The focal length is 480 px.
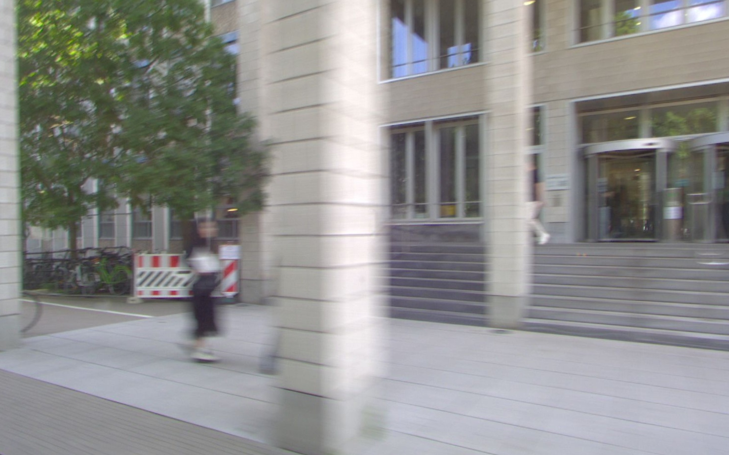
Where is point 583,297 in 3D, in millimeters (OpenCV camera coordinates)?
(3619, 1113, 8172)

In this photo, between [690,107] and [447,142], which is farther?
[447,142]

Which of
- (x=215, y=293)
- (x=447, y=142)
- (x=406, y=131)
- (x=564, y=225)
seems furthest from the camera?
(x=447, y=142)

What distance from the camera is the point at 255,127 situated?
10.2 metres

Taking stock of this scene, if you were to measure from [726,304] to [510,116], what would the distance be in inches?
161

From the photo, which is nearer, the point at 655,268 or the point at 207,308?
the point at 207,308

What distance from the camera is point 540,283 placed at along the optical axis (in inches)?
348

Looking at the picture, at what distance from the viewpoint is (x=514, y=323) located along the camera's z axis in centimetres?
779

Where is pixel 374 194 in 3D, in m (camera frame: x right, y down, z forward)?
(0.07, -0.22, 3.49)

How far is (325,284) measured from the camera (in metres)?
3.07

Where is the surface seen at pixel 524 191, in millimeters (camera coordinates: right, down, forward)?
(2593, -556, 7966)

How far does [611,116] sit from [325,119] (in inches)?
575

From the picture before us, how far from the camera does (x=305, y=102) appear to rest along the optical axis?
125 inches

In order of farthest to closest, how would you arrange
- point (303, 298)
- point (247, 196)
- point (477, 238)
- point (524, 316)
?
point (477, 238) → point (247, 196) → point (524, 316) → point (303, 298)

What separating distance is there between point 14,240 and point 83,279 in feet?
21.9

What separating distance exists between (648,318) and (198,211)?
7850mm

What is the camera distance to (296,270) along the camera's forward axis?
3211mm

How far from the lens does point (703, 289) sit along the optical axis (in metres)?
7.67

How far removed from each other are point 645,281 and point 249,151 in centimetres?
772

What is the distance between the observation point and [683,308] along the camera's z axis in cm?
722

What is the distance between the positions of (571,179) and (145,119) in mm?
10006

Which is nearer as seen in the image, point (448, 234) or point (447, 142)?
point (448, 234)

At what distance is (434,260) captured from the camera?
10.5 metres
